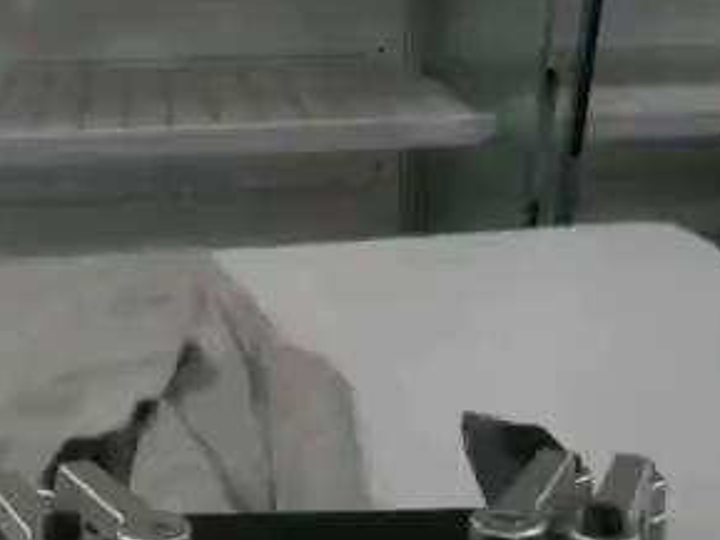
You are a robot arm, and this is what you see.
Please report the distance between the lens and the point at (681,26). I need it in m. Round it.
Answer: about 1.54 m
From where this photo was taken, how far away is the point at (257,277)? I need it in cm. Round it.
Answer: about 49 cm
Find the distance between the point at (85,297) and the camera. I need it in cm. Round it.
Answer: about 45 cm
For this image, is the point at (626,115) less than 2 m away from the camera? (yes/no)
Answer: yes
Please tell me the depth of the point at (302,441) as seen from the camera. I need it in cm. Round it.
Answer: about 34 cm
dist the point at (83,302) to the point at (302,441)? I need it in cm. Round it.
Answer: about 17 cm
